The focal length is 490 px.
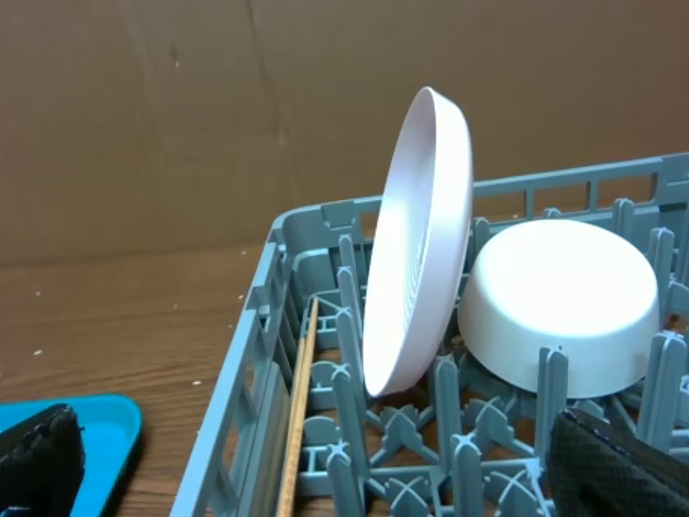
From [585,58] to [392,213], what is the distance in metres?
0.320

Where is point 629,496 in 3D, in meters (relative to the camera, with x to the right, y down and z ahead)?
(0.042, 0.035, 0.075)

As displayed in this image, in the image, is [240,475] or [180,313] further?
[180,313]

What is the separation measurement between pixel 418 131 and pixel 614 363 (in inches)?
7.01

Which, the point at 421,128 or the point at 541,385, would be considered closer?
the point at 541,385

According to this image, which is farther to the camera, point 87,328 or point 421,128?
point 87,328

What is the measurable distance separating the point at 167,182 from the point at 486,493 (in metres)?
0.531

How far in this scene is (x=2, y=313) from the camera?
22.85 inches

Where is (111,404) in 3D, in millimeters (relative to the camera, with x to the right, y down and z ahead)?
(-182, 113, 371)

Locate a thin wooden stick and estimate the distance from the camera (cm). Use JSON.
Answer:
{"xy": [296, 422], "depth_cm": 30.8}

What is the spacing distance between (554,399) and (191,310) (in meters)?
0.379

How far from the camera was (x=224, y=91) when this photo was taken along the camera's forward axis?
573 millimetres

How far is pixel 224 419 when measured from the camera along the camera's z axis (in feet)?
0.730

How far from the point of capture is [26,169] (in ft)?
2.099

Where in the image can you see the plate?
[415, 241]

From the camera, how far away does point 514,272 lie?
0.955 feet

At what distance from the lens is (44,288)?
0.626 meters

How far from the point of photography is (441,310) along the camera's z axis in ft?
0.730

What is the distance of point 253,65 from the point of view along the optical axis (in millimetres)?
557
